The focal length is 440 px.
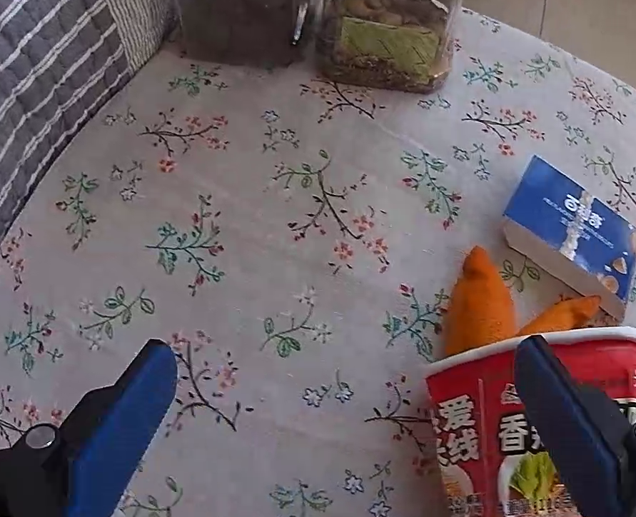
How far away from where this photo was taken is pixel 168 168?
0.816 feet

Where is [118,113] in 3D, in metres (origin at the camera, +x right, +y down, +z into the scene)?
(-0.136, -0.095, 0.263)

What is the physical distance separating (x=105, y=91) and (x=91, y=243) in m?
0.113

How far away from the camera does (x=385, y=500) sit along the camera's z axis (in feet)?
0.604

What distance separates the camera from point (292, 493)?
18.4 cm

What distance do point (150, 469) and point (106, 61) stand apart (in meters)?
0.244

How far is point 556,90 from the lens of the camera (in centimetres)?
29.1

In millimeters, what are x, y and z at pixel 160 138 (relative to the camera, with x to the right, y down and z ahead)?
(-100, -73, 256)

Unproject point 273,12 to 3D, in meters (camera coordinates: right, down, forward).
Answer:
(-0.031, -0.158, 0.253)

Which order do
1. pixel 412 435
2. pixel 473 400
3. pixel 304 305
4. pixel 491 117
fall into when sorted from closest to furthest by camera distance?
pixel 473 400 → pixel 412 435 → pixel 304 305 → pixel 491 117

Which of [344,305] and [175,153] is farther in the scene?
[175,153]

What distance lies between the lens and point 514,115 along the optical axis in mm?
277

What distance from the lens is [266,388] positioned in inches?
8.02

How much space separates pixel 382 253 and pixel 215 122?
13.2 cm

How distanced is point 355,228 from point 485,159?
3.87 inches

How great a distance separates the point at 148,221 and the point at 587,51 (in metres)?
0.911

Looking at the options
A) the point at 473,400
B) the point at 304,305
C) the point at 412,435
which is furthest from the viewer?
the point at 304,305

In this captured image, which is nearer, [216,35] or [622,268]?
[622,268]

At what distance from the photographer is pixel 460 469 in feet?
0.528

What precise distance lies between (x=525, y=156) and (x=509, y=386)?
0.562ft

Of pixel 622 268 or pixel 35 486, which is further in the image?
pixel 622 268

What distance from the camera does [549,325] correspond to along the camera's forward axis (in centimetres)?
20.3

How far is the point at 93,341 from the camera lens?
0.206m
